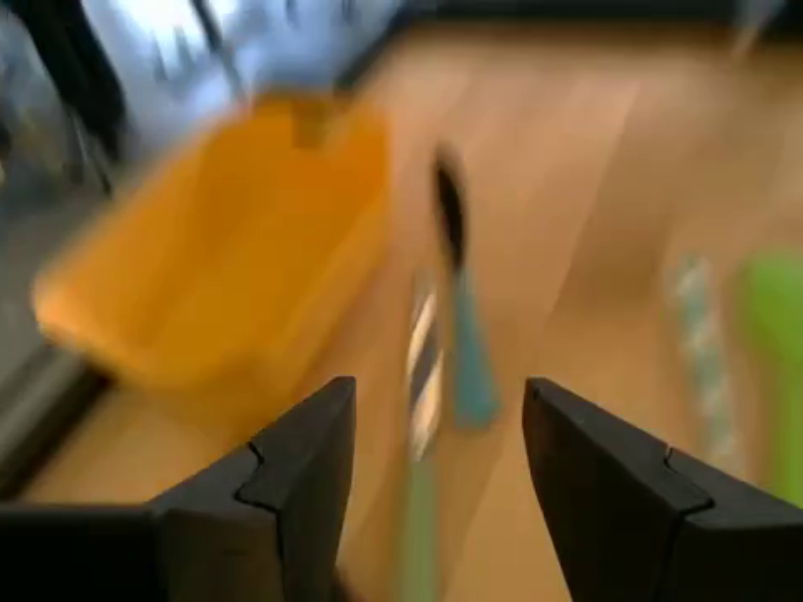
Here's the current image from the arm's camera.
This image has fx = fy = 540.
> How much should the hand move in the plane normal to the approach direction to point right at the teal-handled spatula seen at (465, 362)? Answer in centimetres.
right by 3.2 centimeters, then down by 7.7 centimeters
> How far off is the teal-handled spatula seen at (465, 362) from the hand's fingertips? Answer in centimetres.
approximately 19.6 centimeters
